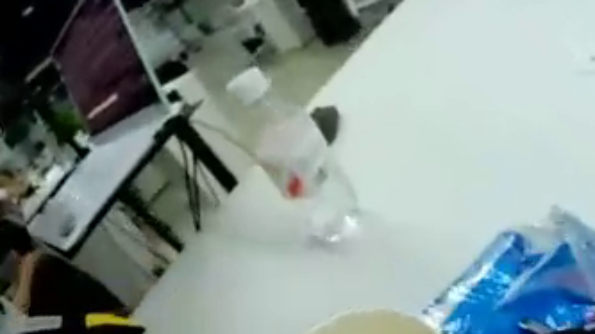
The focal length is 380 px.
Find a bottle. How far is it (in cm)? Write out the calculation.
Pixel: (292, 152)
Edge pixels: (266, 171), (322, 138)
Size in pixels = √((322 − 266)² + (171 − 138)²) = 65 px
Physical size ≈ 5.5 cm
Distance = focal length × physical size ÷ size in pixels = 380 × 5.5 ÷ 65 = 32.2 cm
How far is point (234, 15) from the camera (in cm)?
424.4
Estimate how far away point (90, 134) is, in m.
0.745
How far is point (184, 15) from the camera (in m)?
4.460
